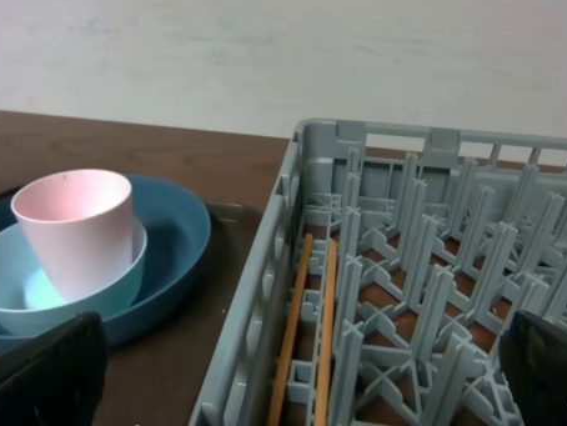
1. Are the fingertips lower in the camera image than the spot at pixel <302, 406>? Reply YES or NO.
NO.
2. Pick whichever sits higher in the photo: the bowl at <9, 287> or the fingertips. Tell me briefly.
The bowl at <9, 287> is higher in the photo.
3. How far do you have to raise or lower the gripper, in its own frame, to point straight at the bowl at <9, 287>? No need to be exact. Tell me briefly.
You'd move 0.11m down.
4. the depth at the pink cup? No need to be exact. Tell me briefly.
Close to 0.31m.
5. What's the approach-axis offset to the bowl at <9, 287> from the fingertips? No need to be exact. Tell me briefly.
I'd say 0.16m.
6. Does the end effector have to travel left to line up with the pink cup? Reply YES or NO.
YES
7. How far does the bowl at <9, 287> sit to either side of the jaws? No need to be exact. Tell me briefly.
My estimate is 0.21m left.
